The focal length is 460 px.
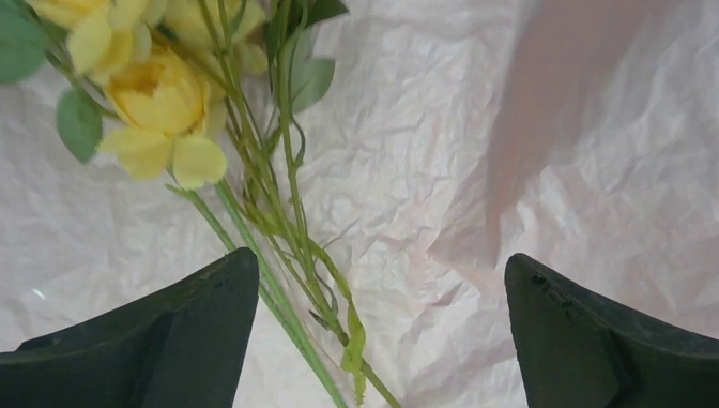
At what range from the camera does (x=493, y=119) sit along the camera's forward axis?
28.9cm

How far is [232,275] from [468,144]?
0.21 meters

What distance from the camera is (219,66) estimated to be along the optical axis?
215 mm

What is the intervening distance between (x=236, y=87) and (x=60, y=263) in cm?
13.4

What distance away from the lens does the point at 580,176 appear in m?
0.23

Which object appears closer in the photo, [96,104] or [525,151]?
[96,104]

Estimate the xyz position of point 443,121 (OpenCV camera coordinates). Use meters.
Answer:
(0.053, -0.052, 0.288)

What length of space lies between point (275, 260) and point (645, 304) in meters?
0.21

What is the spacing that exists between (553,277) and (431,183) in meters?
0.20

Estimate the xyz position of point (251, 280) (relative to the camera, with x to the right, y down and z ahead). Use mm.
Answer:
(-33, 23, 144)

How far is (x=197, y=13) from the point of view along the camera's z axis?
0.20m

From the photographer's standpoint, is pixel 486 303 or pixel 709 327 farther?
pixel 486 303

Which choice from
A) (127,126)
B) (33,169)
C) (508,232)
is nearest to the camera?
(127,126)

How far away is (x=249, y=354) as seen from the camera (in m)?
0.30

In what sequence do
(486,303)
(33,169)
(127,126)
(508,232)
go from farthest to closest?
(486,303) > (508,232) > (33,169) > (127,126)

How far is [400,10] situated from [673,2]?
5.36 inches

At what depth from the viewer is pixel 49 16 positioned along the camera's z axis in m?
0.19

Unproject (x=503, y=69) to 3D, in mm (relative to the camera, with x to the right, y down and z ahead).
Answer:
(88, -82, 276)

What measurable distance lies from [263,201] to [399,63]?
113 millimetres

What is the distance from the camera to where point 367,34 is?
26.1cm

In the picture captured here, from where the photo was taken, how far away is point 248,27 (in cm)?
21.9

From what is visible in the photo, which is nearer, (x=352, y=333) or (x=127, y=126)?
(x=127, y=126)

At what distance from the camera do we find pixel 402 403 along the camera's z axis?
354mm
